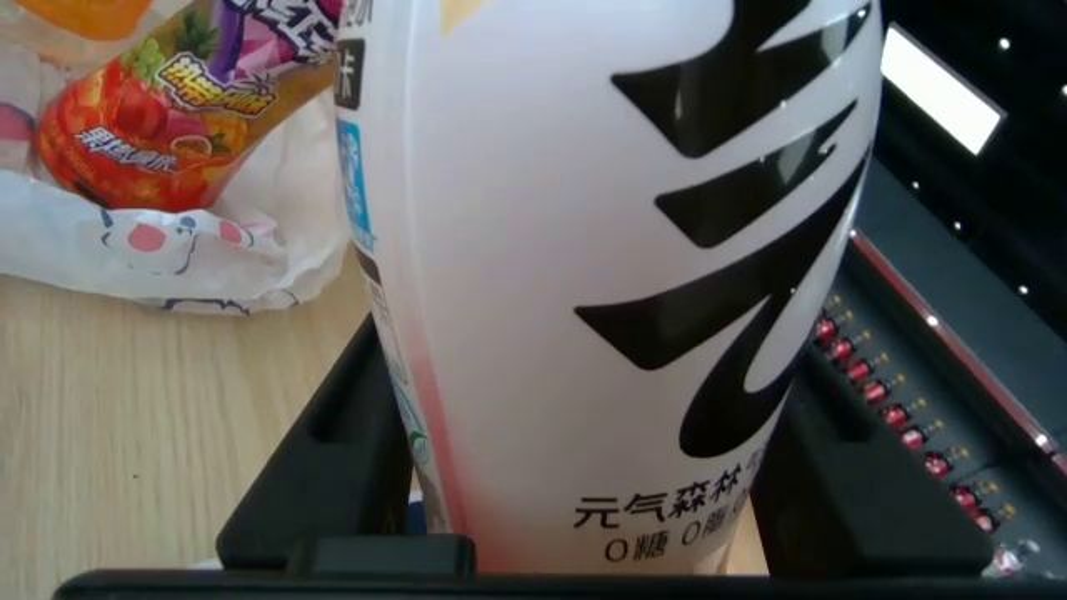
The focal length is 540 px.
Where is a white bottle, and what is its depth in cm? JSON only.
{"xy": [634, 285], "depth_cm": 5.8}
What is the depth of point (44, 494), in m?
0.146
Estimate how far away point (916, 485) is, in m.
0.071
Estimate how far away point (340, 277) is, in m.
0.345
